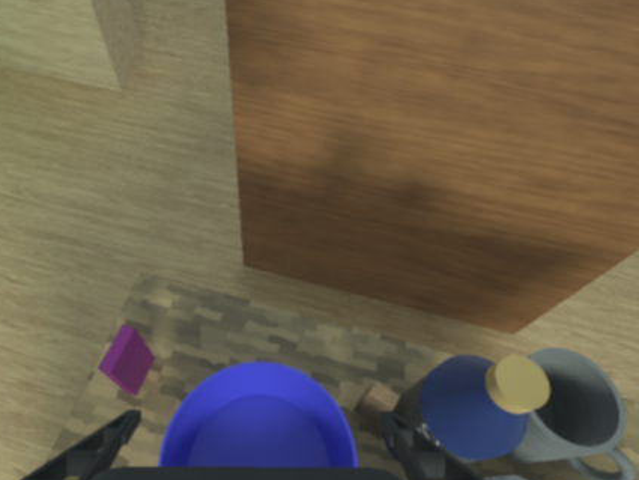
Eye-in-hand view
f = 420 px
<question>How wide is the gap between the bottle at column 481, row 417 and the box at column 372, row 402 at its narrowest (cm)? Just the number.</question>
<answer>0.4</answer>
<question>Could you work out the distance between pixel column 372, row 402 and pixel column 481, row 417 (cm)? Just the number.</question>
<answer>11.7</answer>
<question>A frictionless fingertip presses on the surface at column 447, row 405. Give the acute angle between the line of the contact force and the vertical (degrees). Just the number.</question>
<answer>62</answer>
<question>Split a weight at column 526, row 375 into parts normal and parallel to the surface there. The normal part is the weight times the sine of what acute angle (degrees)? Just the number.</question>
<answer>90</answer>
